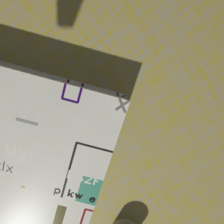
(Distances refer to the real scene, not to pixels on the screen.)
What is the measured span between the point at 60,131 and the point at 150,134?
59mm

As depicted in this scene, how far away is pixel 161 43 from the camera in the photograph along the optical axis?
5.03 inches

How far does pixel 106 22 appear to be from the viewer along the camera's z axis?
12.2 centimetres

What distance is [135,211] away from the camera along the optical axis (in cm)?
16.2

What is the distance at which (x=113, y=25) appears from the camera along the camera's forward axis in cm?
12.3

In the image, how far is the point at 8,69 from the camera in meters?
0.110

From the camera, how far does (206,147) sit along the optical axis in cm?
15.0

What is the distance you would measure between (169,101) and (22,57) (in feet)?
0.305

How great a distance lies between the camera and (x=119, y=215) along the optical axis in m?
0.162

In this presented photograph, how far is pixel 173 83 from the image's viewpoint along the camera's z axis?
5.33 inches

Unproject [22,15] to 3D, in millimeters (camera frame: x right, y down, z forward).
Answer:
(-50, -54, 117)

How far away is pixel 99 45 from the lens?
125mm

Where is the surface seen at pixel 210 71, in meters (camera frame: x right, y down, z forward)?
(0.057, -0.024, 0.135)

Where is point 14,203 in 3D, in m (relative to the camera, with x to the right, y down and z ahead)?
(-0.064, 0.060, 0.135)
